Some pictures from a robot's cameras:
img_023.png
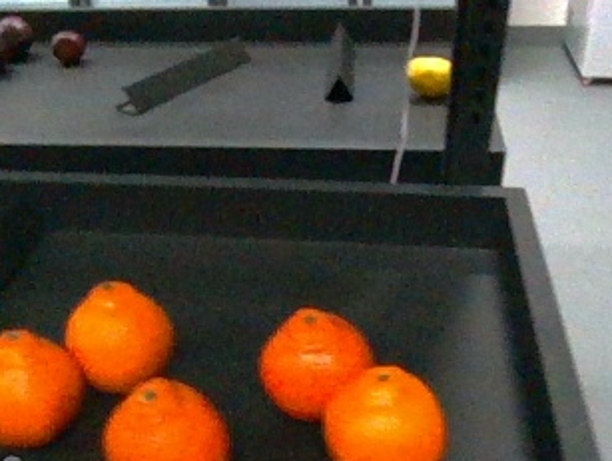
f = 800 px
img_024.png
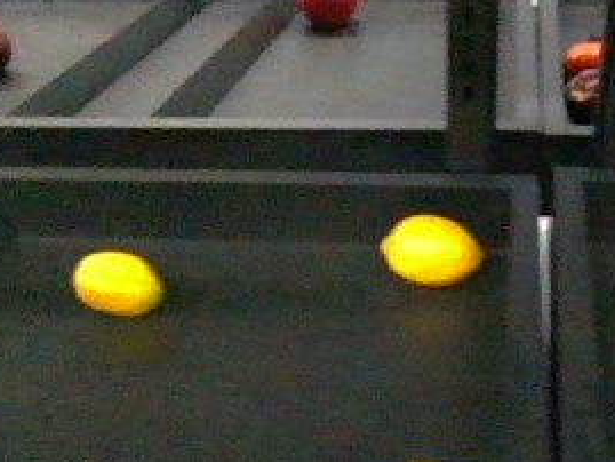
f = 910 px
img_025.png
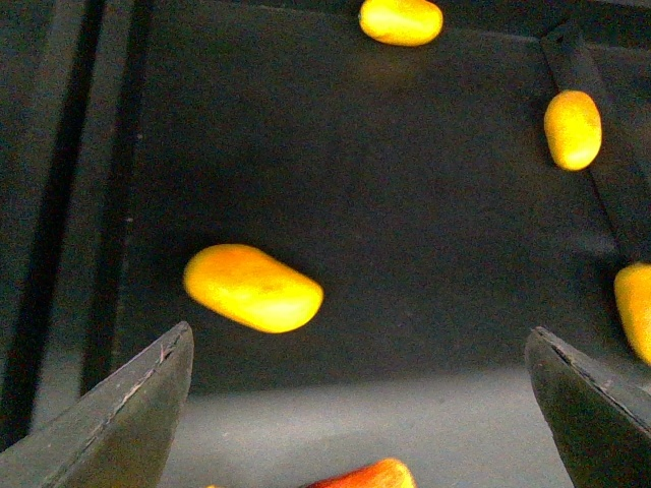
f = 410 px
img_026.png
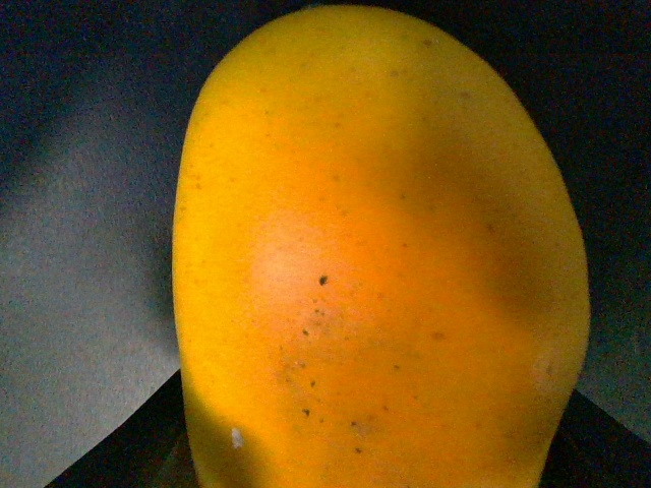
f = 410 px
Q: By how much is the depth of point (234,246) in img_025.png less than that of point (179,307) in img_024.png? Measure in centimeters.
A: 51.3
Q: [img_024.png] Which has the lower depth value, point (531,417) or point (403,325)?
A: point (531,417)
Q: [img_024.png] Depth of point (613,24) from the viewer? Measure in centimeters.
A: 79.6
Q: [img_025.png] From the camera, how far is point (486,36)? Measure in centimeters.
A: 60.3
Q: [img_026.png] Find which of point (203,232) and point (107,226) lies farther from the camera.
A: point (107,226)
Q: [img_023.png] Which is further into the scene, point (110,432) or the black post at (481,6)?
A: black post at (481,6)
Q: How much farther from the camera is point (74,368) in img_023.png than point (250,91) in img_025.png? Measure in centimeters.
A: 20.8
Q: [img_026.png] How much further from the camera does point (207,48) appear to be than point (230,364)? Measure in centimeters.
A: 2.8
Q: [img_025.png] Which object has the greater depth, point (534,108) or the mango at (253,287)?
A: point (534,108)
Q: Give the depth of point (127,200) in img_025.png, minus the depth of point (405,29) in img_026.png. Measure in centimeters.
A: 32.3
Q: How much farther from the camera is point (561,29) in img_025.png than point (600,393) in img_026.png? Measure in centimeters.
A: 47.4
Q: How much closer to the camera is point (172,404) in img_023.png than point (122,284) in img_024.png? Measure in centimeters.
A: 26.4
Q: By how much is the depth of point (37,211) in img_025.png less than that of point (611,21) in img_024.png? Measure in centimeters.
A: 49.4
